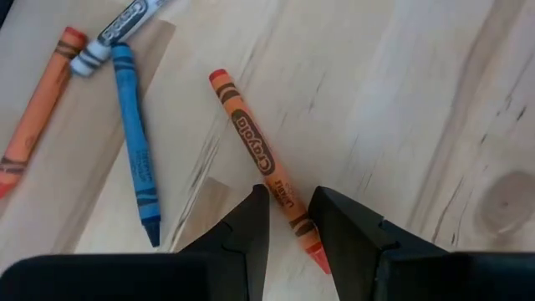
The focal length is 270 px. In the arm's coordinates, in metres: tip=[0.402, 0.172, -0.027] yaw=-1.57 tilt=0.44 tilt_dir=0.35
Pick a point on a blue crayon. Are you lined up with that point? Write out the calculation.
Blue crayon: pixel (142, 170)
Where the gripper would land: (299, 196)
Error right in the image ≈ -0.051 m
Error up in the image ≈ 0.010 m
Image right, in the arm's axes = (cos(yaw), sin(yaw)) = (cos(-1.57), sin(-1.57)) = (0.001, -1.000)
Image up, in the arm's axes = (-sin(yaw), cos(yaw)) = (1.000, 0.001)
Move = error right · image right + error up · image up = -0.051 · (0.001, -1.000) + 0.010 · (1.000, 0.001) = (0.010, 0.051) m
Target = tip + move = (0.402, 0.172) + (0.010, 0.051) = (0.412, 0.223) m
Length of the move = √(0.010² + 0.051²) = 0.052 m
Lined up (within 0.02 m)? 0.052 ≥ 0.02, so no
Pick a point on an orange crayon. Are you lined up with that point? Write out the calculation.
Orange crayon: pixel (270, 166)
Where the gripper would land: (299, 196)
Error right in the image ≈ -0.008 m
Error up in the image ≈ 0.012 m
Image right, in the arm's axes = (cos(yaw), sin(yaw)) = (cos(-1.57), sin(-1.57)) = (0.001, -1.000)
Image up, in the arm's axes = (-sin(yaw), cos(yaw)) = (1.000, 0.001)
Move = error right · image right + error up · image up = -0.008 · (0.001, -1.000) + 0.012 · (1.000, 0.001) = (0.012, 0.008) m
Target = tip + move = (0.402, 0.172) + (0.012, 0.008) = (0.414, 0.180) m
Length of the move = √(0.012² + 0.008²) = 0.014 m
Lined up (within 0.02 m)? 0.014 < 0.02, so yes
